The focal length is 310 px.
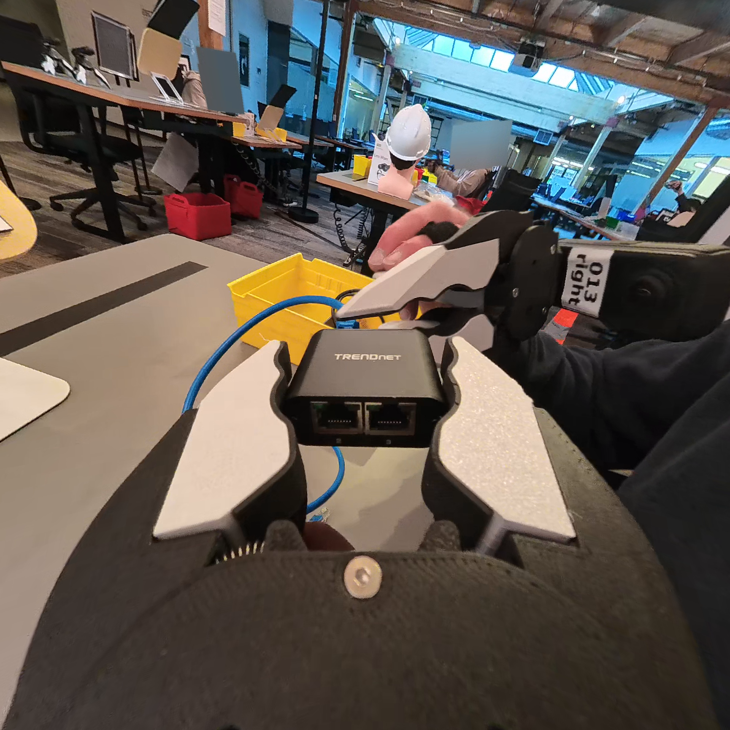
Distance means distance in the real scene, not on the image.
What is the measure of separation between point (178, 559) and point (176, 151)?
3.952 m

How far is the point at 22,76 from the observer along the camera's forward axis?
175.3cm

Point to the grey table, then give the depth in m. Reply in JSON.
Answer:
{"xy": [99, 375], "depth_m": 0.398}

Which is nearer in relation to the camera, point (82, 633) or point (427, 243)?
point (82, 633)

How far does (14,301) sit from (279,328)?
0.411 m

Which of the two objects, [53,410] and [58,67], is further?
[58,67]

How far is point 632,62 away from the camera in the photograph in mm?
4916

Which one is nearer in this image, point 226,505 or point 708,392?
point 226,505

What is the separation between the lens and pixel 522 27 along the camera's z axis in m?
4.912

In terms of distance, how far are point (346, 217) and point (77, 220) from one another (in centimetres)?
291.5

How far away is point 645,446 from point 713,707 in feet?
0.781

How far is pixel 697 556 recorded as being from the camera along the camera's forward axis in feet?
0.665

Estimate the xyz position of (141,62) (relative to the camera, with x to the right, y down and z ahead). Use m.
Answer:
(-1.357, -1.837, 1.858)

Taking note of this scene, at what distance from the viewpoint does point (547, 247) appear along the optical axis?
19.2 cm

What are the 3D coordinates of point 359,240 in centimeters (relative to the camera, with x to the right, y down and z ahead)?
(-6.7, -142.6, 349.7)

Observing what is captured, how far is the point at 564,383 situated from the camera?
0.350 metres

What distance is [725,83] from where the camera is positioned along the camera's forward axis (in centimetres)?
462.9

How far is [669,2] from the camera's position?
266.0 cm

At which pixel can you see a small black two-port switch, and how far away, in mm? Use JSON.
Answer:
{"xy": [363, 389], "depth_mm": 96}
